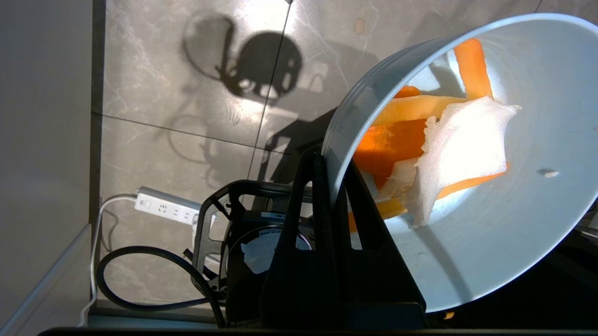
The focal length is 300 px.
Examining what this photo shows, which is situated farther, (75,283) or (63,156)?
(75,283)

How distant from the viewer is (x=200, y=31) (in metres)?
0.674

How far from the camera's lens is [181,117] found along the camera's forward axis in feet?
2.471

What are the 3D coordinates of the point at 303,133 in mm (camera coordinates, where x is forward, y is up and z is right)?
(820, 103, 10)

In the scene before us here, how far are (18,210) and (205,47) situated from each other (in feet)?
1.526

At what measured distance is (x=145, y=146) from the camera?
0.771 meters

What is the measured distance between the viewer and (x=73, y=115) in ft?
1.832

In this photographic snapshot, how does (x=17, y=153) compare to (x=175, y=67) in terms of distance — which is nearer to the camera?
(x=17, y=153)

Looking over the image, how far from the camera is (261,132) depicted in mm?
801

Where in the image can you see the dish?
(491,233)

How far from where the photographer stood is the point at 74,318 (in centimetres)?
73.8

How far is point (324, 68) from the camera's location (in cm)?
75.2

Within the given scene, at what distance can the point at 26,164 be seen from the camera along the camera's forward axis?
1.475ft

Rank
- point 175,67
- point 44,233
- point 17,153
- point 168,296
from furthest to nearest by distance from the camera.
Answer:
point 168,296, point 175,67, point 44,233, point 17,153

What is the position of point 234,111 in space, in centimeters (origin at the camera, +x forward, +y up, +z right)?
(76.6, 15.1, -16.4)

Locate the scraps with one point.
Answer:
(421, 139)

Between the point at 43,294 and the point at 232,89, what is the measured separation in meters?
0.568

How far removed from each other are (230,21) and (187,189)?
449mm

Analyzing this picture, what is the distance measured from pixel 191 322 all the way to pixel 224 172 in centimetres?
59.5
